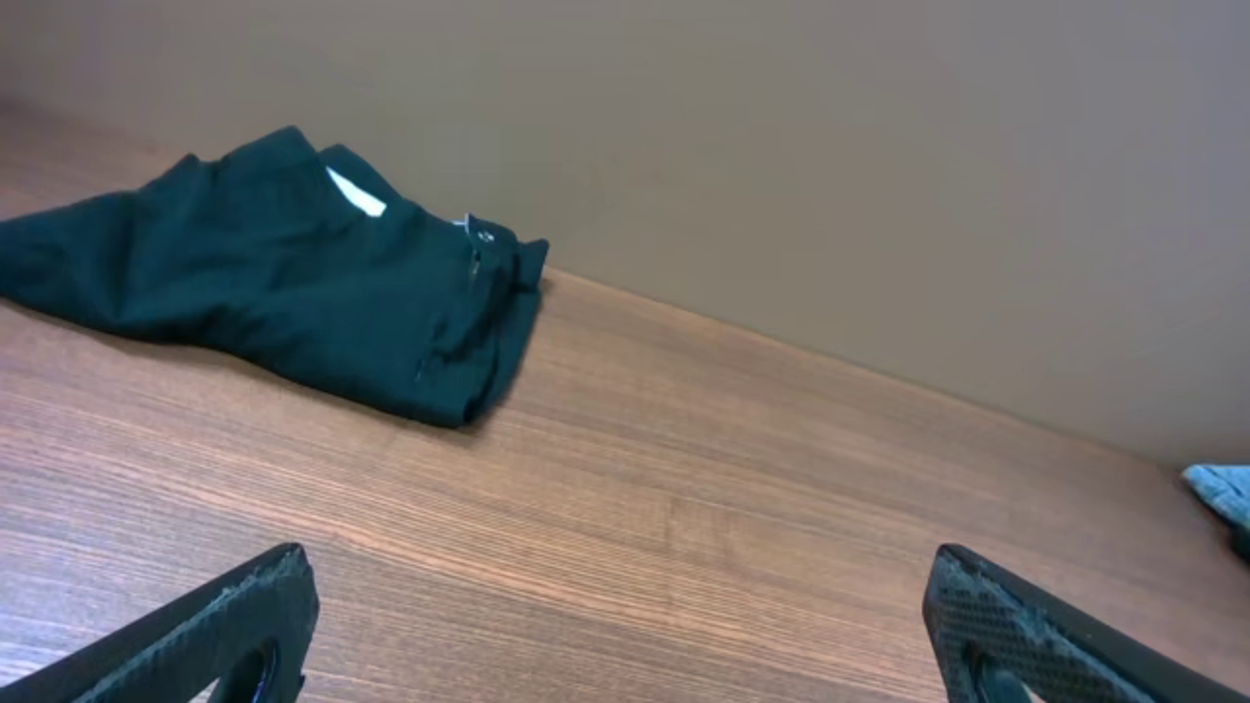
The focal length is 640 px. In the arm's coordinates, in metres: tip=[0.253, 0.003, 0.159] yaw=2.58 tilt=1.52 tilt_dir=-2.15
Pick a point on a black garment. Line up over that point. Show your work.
Black garment: pixel (227, 260)
Spot straight below the gripper: below the image
Gap right in the image ~ -0.214 m
Gap up in the image ~ 0.305 m
Image right, in the arm's axes = (cos(yaw), sin(yaw)) = (cos(2.58), sin(2.58)) = (-0.846, 0.533)
Image up, in the arm's axes = (-sin(yaw), cos(yaw)) = (-0.533, -0.846)
Move = gap right * image right + gap up * image up = -0.214 * (-0.846, 0.533) + 0.305 * (-0.533, -0.846) = (0.018, -0.372) m
New position = tip + move = (0.253, 0.003) + (0.018, -0.372) = (0.271, -0.369) m
Length of the move = sqrt(0.018**2 + (-0.372)**2) = 0.372 m
Lined up before the move (within 0.02 m)? 0.372 >= 0.02, so no
